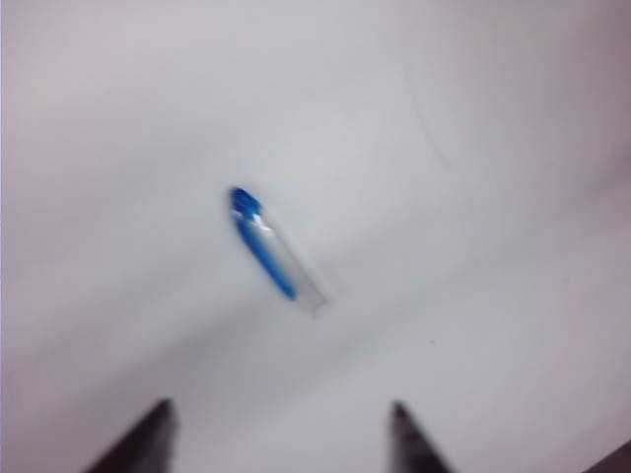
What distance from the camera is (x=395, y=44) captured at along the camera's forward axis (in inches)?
6.95

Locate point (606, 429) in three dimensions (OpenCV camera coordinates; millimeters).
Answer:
(156, 106, 247)

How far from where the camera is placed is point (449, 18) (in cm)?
17.9

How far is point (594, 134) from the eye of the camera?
0.687 feet

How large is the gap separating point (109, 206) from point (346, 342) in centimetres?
11.3

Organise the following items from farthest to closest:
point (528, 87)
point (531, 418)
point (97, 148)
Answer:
1. point (531, 418)
2. point (528, 87)
3. point (97, 148)

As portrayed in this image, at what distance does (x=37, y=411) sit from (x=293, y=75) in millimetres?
166

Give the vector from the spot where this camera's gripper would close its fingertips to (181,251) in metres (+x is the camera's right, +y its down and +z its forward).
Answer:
(-0.047, -0.032, 0.082)

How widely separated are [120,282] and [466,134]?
0.15 m

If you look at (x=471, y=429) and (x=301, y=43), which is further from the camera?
(x=471, y=429)

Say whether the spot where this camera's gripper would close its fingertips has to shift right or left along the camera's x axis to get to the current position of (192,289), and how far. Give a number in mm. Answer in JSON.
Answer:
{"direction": "left", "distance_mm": 44}

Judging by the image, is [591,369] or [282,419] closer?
[282,419]

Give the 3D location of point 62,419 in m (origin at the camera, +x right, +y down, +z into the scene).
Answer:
(-0.106, 0.073, 0.181)

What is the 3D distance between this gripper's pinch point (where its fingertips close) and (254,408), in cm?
11.3

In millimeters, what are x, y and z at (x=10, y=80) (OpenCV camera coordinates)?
(-104, -52, 149)

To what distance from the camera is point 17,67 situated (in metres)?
0.15

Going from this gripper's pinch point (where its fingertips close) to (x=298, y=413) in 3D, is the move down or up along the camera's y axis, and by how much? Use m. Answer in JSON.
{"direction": "down", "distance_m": 0.042}

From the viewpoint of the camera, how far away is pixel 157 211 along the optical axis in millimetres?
171

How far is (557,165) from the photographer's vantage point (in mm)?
208

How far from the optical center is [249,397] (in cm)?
19.8

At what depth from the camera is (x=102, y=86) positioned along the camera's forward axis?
156 mm

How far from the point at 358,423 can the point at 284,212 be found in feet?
0.35

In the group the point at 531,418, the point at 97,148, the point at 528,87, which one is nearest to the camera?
the point at 97,148

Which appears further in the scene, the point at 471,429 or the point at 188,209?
the point at 471,429

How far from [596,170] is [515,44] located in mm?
74

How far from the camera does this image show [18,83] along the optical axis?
0.491ft

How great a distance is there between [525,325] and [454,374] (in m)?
0.04
